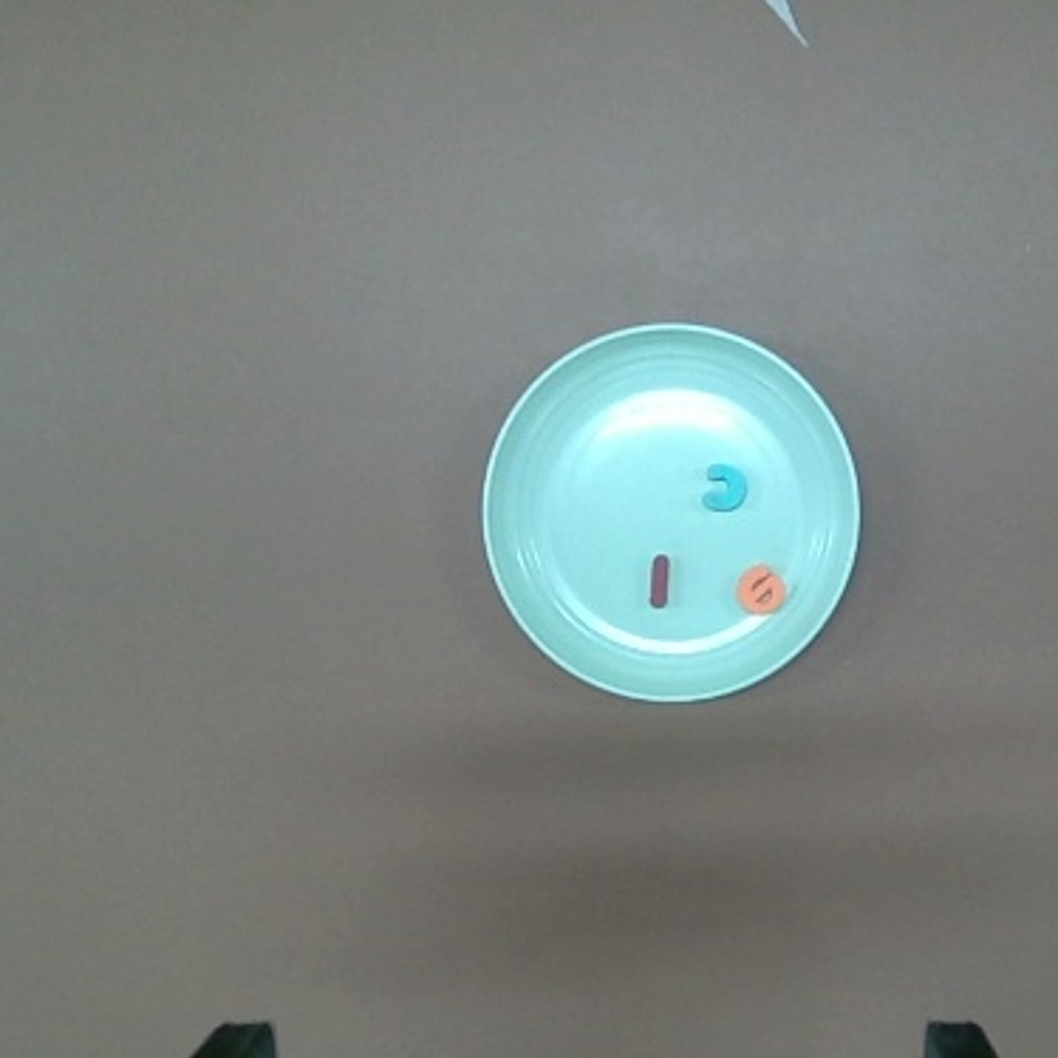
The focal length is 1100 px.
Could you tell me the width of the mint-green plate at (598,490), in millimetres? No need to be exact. 196 millimeters
